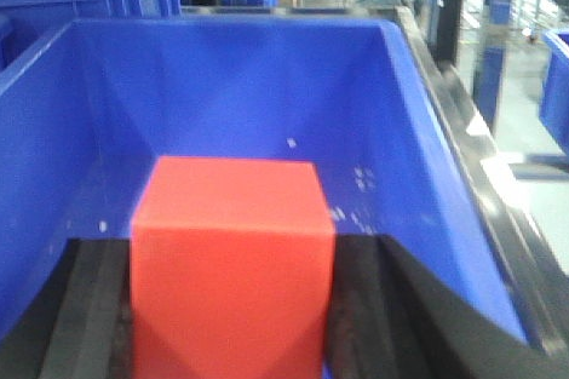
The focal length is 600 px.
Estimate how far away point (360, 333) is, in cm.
9.2
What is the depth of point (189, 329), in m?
0.11
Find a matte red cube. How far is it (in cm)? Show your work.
Pixel: (234, 235)
Edge pixels: (130, 271), (330, 283)
Apparent size = √((330 − 130)² + (283 − 271)²) = 200 px
Actual size ≈ 3.5 cm
Depth = focal length × actual size / apparent size = 600 × 3.5 / 200 = 10.5 cm
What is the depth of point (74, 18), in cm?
64.6
